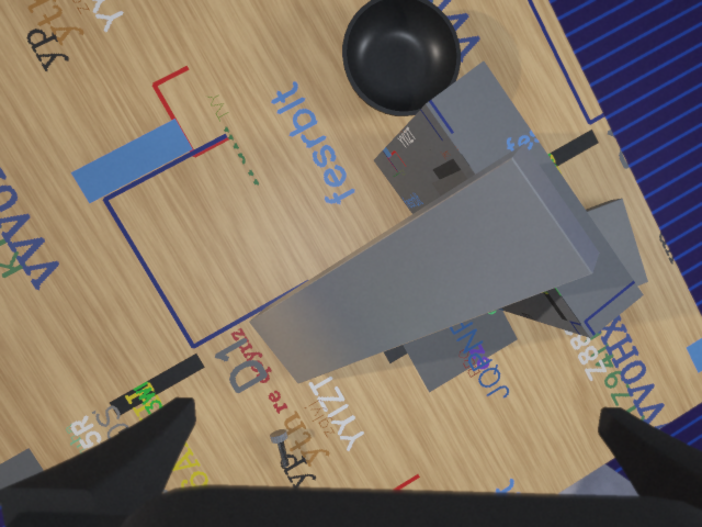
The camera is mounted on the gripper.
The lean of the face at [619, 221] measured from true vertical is 90 deg.
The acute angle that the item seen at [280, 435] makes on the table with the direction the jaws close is 76 deg.
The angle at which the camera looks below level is 83 deg.
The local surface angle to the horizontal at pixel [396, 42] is 1 deg.
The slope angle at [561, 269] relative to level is 48 deg.
